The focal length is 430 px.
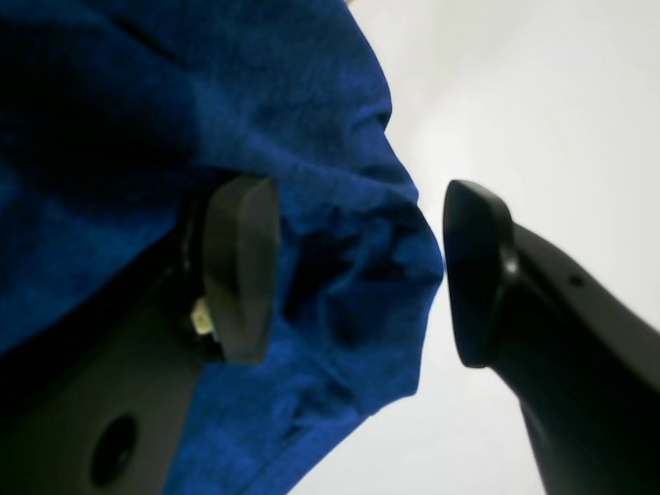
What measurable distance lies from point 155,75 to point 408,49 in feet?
0.25

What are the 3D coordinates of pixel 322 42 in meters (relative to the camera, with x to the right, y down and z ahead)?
(-0.002, -0.051, 0.106)

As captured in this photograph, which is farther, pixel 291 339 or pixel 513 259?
pixel 291 339

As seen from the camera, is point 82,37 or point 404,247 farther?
point 404,247

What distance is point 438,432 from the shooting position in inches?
8.57

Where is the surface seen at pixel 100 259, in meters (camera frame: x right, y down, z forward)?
(-0.059, 0.003, 0.115)

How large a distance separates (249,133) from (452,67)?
0.07 m

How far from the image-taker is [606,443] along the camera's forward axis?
58mm

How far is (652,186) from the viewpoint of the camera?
0.19 m

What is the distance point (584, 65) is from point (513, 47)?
0.109 ft

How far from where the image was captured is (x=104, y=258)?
11.5 cm

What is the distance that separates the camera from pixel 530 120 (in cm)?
15.6

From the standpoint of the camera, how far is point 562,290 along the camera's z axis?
0.07m

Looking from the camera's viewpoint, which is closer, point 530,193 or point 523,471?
point 530,193

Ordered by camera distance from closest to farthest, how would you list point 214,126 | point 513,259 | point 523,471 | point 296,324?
point 513,259 → point 214,126 → point 296,324 → point 523,471

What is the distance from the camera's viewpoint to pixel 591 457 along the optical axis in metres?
0.06

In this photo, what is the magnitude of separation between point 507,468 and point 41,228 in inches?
10.52

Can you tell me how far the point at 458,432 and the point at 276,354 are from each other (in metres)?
0.13

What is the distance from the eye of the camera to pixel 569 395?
0.213ft

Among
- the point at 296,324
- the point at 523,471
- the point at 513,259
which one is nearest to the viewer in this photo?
the point at 513,259

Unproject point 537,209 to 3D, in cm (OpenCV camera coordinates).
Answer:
(8.6, -1.6, 17.4)

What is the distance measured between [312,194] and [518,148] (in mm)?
89

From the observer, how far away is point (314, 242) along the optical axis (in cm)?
13.1
